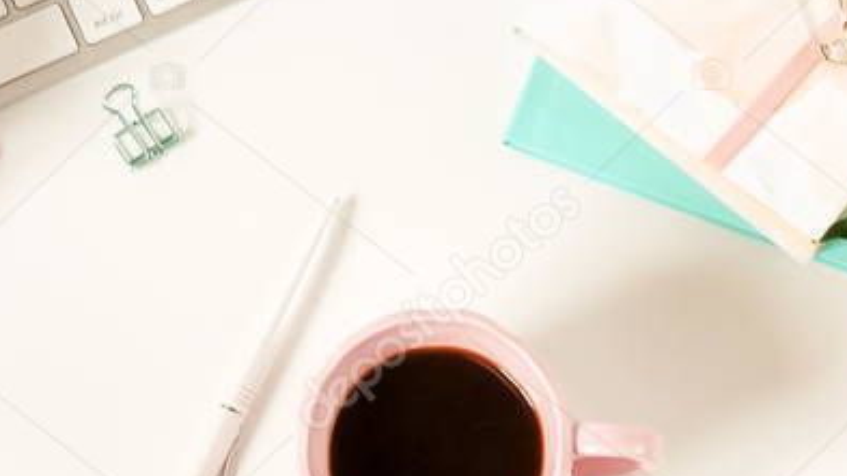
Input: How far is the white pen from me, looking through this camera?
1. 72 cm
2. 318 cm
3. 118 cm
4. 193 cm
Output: 1
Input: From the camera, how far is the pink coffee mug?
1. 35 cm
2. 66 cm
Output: 2
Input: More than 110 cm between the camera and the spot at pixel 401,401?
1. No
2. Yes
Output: 1
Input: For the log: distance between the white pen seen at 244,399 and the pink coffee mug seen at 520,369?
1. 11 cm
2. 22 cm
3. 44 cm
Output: 1
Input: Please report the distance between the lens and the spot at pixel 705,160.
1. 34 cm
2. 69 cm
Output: 2
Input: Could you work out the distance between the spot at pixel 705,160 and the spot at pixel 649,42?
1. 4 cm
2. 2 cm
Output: 1
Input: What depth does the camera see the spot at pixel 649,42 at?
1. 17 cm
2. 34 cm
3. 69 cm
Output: 3
